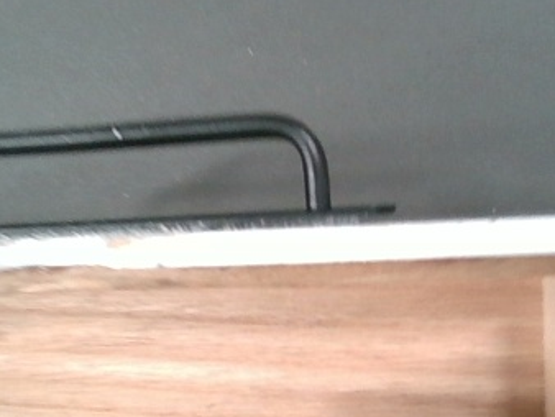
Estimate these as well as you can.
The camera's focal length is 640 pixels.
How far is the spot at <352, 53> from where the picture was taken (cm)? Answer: 33.5 centimetres
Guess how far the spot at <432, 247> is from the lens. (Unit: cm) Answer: 16.0 centimetres
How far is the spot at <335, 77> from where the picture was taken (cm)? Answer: 33.7 centimetres
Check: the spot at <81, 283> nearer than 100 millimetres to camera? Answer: no
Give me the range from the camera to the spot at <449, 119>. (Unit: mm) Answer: 330 millimetres
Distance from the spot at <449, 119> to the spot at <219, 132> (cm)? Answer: 16.6 centimetres
